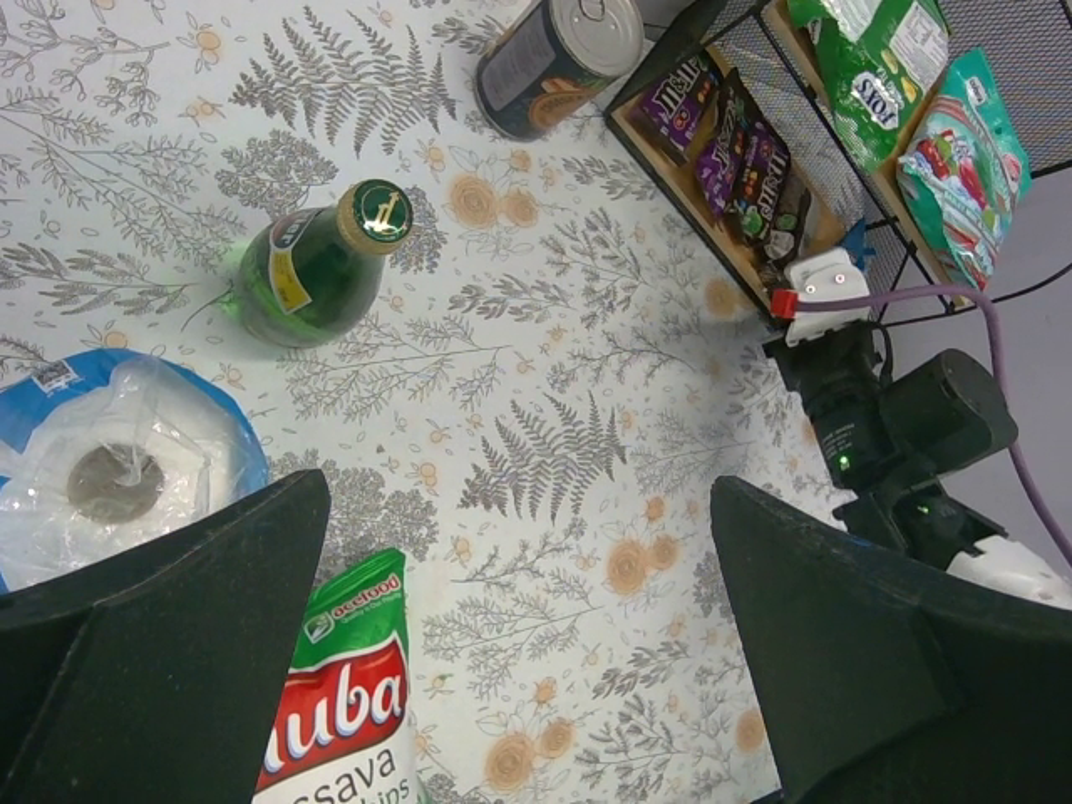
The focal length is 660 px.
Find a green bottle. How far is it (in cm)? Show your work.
Pixel: (310, 272)
Endpoints: (283, 217), (370, 305)
Apparent size = √((370 - 283)² + (305 - 217)²) = 124 px
Real size ≈ 5.7 cm
Depth = focal length × real size / apparent size = 660 × 5.7 / 124 = 30.3 cm
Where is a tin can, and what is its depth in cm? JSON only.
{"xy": [566, 49], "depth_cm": 40.6}
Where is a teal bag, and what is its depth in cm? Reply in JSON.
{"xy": [962, 171], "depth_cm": 47.6}
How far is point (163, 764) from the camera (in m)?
0.083
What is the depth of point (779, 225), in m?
0.618
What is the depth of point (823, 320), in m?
0.476
